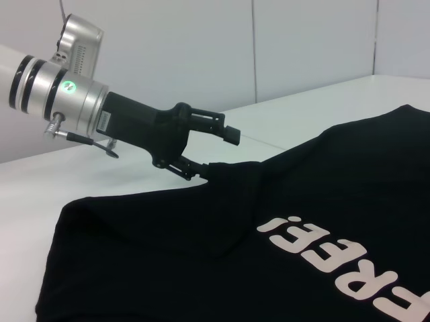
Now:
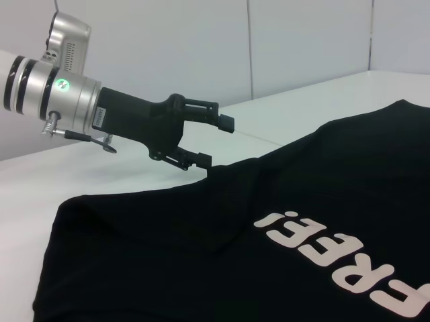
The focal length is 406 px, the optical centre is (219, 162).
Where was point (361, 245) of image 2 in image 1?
[365, 252]
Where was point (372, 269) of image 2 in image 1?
[375, 275]
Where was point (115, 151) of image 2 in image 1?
[117, 157]
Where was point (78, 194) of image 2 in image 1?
[82, 196]
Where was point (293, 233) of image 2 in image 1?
[297, 238]
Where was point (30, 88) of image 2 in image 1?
[36, 88]
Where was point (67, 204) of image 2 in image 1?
[71, 206]
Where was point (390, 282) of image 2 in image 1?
[393, 289]
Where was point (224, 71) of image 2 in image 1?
[227, 74]
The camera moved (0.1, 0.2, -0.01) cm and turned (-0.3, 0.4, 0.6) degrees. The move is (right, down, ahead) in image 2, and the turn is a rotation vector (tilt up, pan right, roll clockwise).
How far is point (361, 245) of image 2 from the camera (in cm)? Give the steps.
Match in image 1: (365, 252)
Lens distortion: small
With the camera's turn undone = (365, 252) rotated by (0.3, -0.4, -0.6) degrees = (363, 248)
Parallax in y = 248 - 245 = 3 px, too small to triangulate
Depth by eye ≈ 36.2 cm
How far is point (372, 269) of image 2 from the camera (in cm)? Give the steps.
Match in image 1: (375, 275)
Lens distortion: small
With the camera's turn undone = (375, 275) rotated by (0.3, -0.4, -0.6) degrees = (373, 271)
Parallax in y = 271 - 269 = 2 px, too small to triangulate
Depth by eye ≈ 33.0 cm
